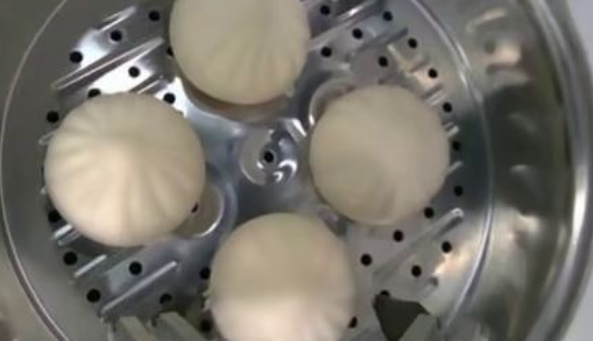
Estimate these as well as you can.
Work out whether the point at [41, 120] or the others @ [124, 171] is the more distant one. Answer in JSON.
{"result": "point at [41, 120]"}
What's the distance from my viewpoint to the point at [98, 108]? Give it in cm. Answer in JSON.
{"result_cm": 20.4}
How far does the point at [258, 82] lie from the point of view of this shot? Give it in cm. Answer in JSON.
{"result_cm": 24.0}
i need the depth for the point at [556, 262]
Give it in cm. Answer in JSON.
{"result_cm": 21.4}
